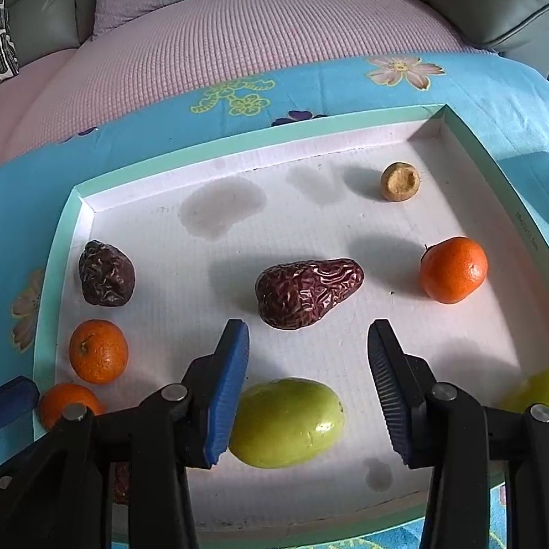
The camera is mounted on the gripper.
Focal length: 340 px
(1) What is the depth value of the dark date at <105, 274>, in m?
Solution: The dark date at <105, 274> has a depth from the camera of 0.167 m.
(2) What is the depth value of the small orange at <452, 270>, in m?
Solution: The small orange at <452, 270> has a depth from the camera of 0.153 m.
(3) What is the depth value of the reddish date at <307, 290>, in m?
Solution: The reddish date at <307, 290> has a depth from the camera of 0.155 m.
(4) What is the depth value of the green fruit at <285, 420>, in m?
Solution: The green fruit at <285, 420> has a depth from the camera of 0.112 m.
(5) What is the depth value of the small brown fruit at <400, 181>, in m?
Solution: The small brown fruit at <400, 181> has a depth from the camera of 0.201 m.
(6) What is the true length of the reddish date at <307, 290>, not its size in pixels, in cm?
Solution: The overall length of the reddish date at <307, 290> works out to 5.3 cm.
